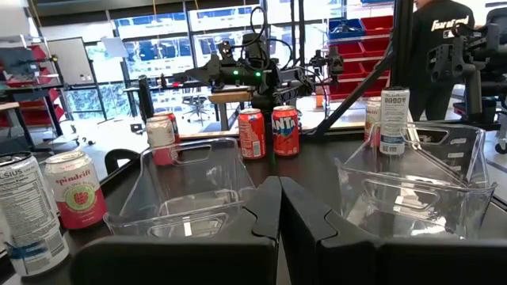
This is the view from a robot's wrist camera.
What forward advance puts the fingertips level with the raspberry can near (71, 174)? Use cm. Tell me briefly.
It's 26.1 centimeters.
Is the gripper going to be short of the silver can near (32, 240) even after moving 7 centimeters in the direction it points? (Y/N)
Y.
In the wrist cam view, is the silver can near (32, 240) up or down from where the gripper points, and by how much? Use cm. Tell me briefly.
Offset is 17.0 centimeters down.
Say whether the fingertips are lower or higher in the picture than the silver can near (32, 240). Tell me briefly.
In the picture, the fingertips appear higher than the silver can near (32, 240).
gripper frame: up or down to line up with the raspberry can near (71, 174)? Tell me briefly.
Go down.
